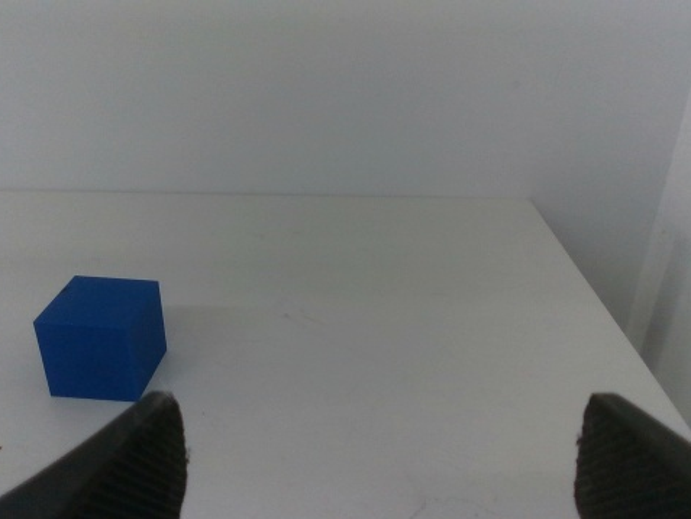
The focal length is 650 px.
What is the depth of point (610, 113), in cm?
62.0
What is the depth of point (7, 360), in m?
0.400
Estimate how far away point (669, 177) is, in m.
0.649
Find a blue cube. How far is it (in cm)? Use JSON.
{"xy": [99, 337], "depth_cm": 35.1}
